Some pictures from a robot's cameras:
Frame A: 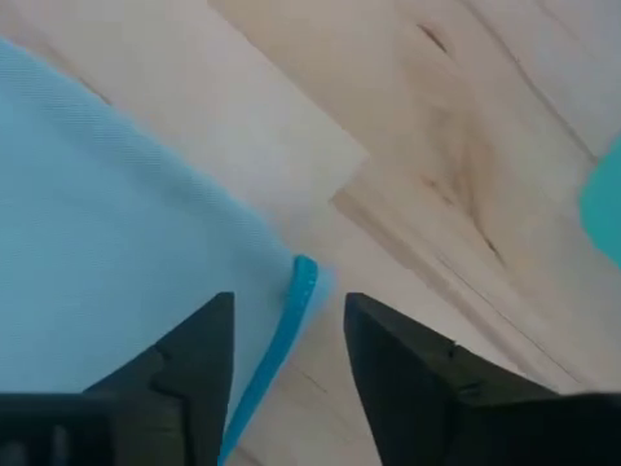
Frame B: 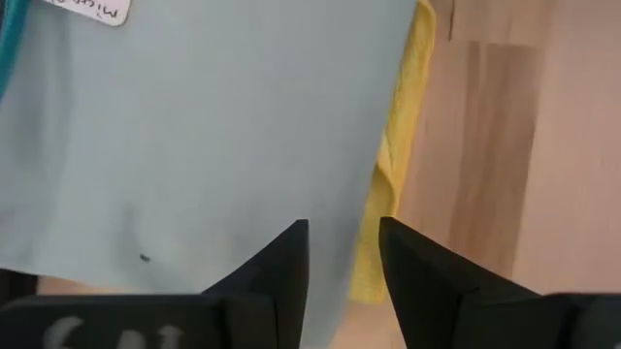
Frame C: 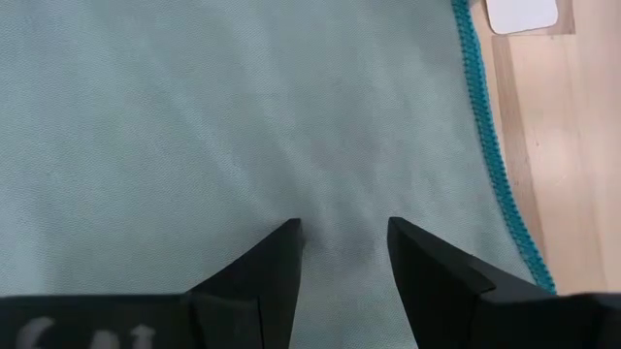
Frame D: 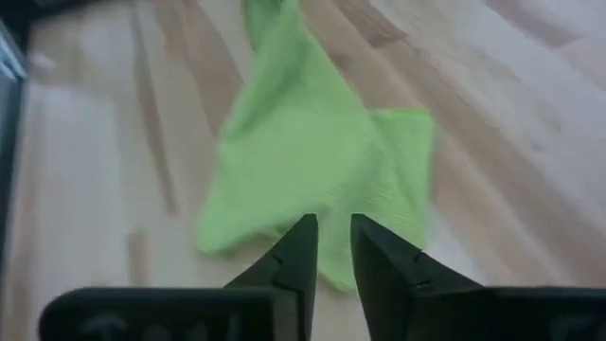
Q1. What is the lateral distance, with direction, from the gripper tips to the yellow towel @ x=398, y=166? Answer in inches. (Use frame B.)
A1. Estimate: 1.0 inches right.

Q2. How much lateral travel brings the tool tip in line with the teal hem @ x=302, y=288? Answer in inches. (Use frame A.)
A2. Roughly 0.2 inches right for the teal hem @ x=302, y=288.

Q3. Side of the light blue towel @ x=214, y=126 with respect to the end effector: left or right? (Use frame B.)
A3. Left, I think.

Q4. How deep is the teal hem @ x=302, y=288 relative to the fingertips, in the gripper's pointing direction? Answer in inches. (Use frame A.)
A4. 0.8 inches from the fingertips.

